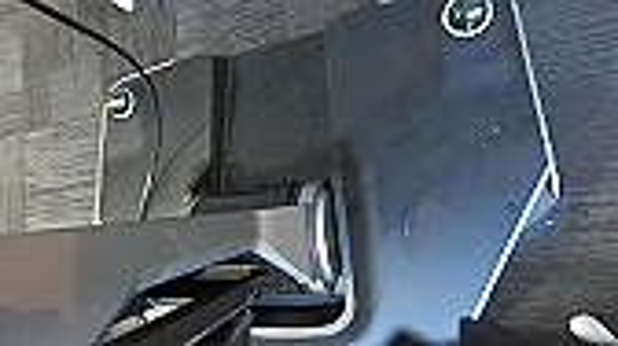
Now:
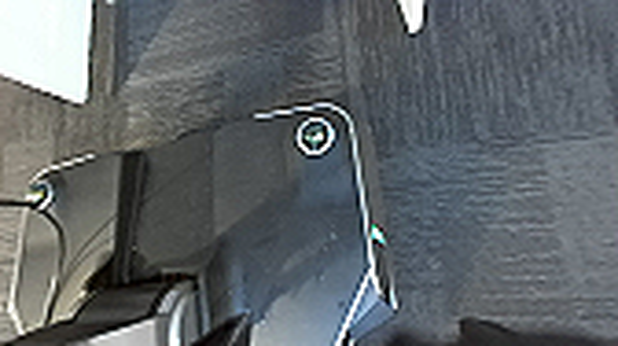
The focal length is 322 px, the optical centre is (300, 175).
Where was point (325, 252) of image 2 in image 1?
[484, 148]
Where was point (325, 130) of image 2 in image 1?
[484, 5]
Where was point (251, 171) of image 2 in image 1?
[379, 62]
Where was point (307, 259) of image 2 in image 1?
[460, 157]
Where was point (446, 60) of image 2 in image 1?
out of view
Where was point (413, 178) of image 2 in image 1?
hidden
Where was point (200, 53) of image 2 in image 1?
out of view
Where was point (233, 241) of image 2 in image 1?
[360, 141]
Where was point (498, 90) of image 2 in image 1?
out of view
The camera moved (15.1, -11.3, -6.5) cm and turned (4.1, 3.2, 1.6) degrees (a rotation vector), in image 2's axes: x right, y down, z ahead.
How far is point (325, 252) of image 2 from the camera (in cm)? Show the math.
In image 1: (484, 148)
Lens distortion: small
Without the rotation = (484, 148) rotated by (-4.1, -3.2, -1.6) degrees = (460, 167)
Parallax in x = 460 - 325 = 135 px
Pixels from centre = 460 - 300 = 160 px
Depth = (focal length * move right - pixels from centre * move ahead) / parallax = (322 * 15.1 - 160 * (-6.5)) / 135 = (4862.2 - (-1040)) / 135 = 5902.2 / 135 = 43.7 cm
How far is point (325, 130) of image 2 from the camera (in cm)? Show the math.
In image 1: (484, 5)
Lens distortion: small
Without the rotation = (484, 5) rotated by (-4.1, -3.2, -1.6) degrees = (451, 33)
Parallax in x = 451 - 325 = 126 px
Pixels from centre = 451 - 300 = 151 px
Depth = (focal length * move right - pixels from centre * move ahead) / parallax = (322 * 15.1 - 151 * (-6.5)) / 126 = (4862.2 - (-981.5)) / 126 = 5843.7 / 126 = 46.4 cm
